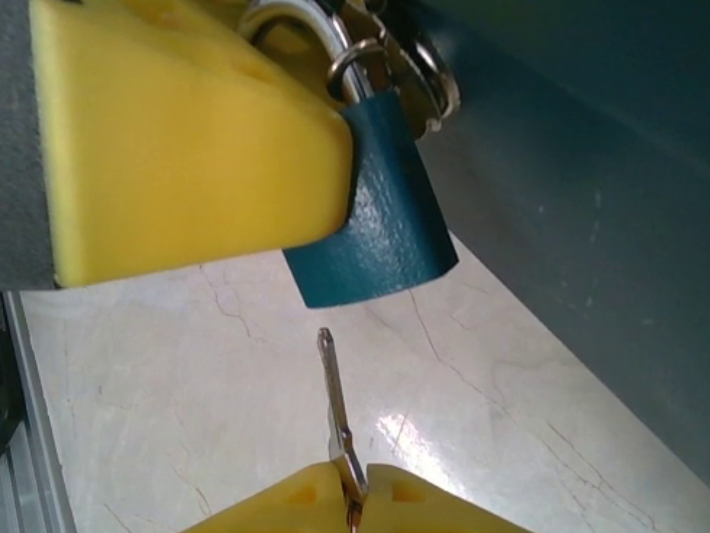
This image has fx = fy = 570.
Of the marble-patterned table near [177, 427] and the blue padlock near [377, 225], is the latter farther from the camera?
No.
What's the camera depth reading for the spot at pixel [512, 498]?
Approximately 14.2 cm.
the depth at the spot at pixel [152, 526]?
Approximately 23.7 cm.
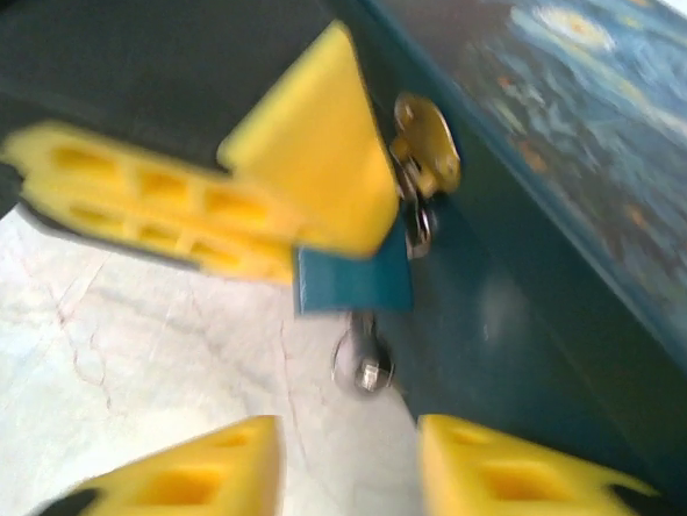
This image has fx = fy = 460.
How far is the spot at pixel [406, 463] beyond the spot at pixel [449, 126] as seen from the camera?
Approximately 7.4 cm.
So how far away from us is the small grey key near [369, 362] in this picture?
Approximately 9.0 cm.
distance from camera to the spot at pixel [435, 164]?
Approximately 9.3 cm.
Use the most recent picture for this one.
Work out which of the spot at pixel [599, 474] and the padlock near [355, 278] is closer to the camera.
The spot at pixel [599, 474].
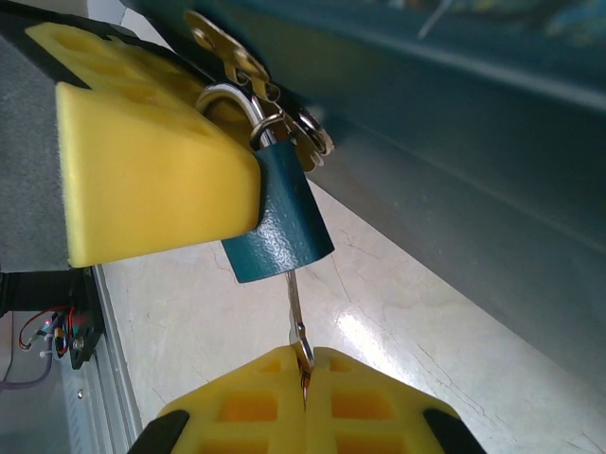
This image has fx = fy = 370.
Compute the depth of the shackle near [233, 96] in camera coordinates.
Approximately 7.5 cm.
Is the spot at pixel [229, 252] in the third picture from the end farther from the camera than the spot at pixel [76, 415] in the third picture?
No.
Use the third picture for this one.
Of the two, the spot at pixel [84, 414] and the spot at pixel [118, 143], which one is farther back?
The spot at pixel [84, 414].
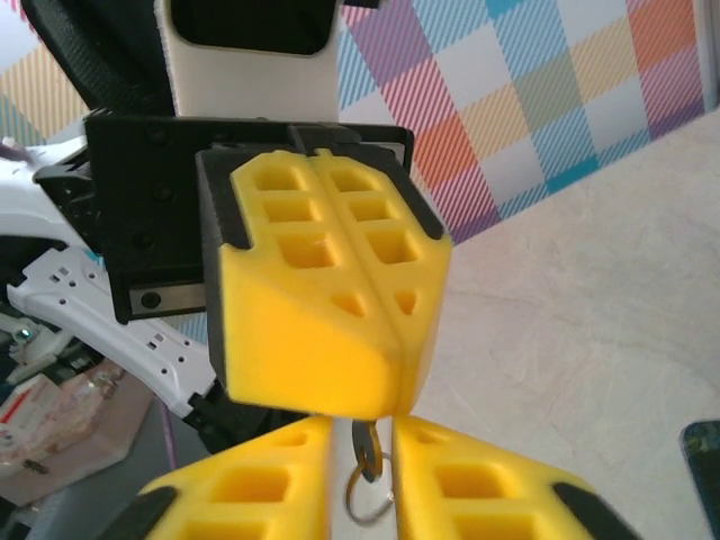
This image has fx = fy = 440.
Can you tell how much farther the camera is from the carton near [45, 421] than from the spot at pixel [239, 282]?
Approximately 64.2 cm.
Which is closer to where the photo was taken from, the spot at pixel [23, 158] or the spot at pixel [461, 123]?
The spot at pixel [23, 158].
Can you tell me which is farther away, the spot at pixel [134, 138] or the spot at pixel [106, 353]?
The spot at pixel [106, 353].
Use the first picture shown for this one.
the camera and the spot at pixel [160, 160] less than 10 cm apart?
Yes.
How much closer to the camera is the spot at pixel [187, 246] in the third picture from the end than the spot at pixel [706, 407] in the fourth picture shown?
24.2 cm.
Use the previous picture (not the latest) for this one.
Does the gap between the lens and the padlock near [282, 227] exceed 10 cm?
No.
